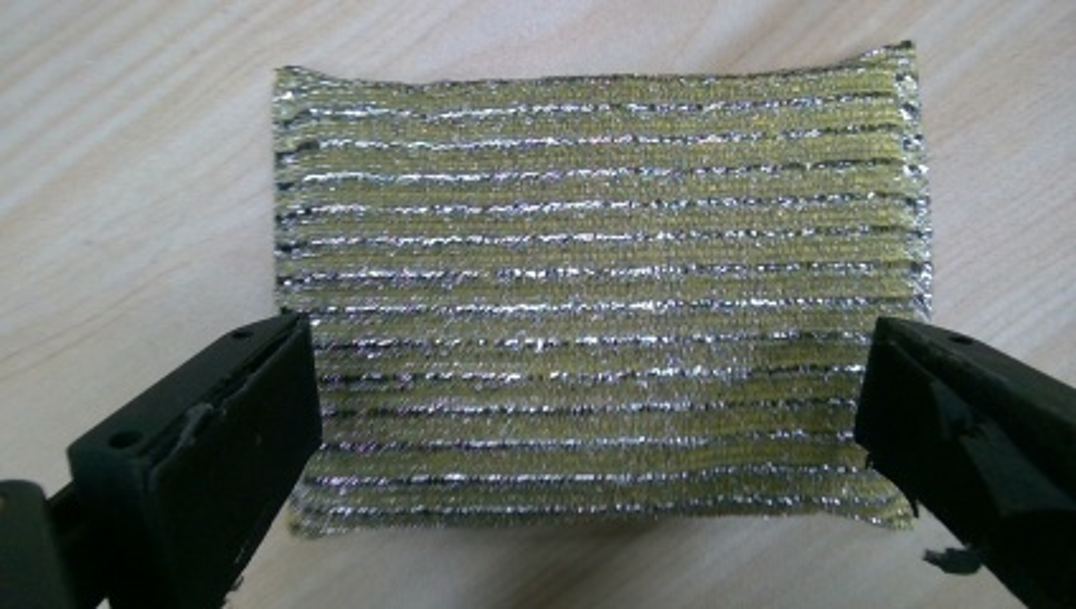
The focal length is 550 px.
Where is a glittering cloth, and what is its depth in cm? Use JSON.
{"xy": [600, 260], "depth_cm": 11.7}
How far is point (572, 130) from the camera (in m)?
0.118
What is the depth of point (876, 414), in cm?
8.6
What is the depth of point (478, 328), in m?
0.117
